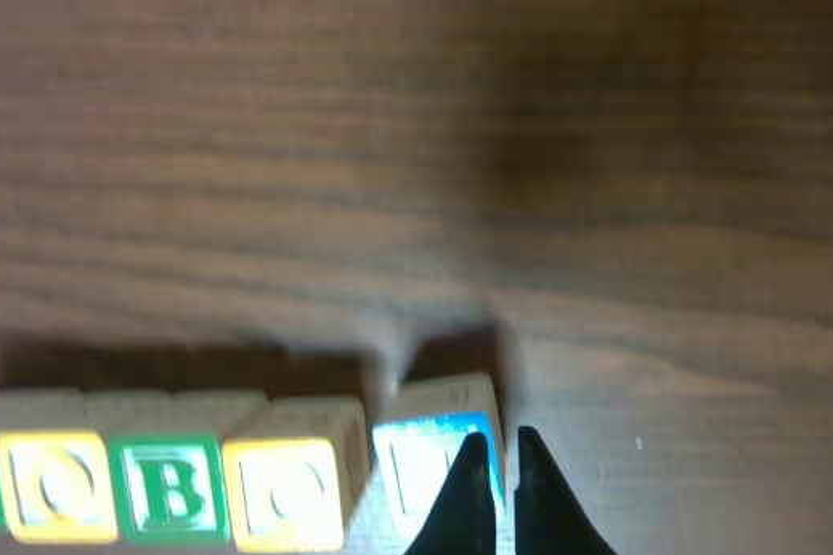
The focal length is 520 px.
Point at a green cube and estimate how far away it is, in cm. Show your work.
Location: (164, 465)
Endpoints: (163, 434), (173, 545)
Size in pixels = sqrt((173 - 163)**2 + (545 - 434)**2) = 111 px
Actual size ~ 3.1 cm
Distance from the camera = focal length * actual size / size in pixels = 520 * 3.1 / 111 = 14.5 cm
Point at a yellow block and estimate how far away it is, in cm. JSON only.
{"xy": [53, 467], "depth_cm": 13.5}
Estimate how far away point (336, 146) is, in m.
0.152
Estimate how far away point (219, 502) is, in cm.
13.5
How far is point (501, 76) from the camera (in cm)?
14.7
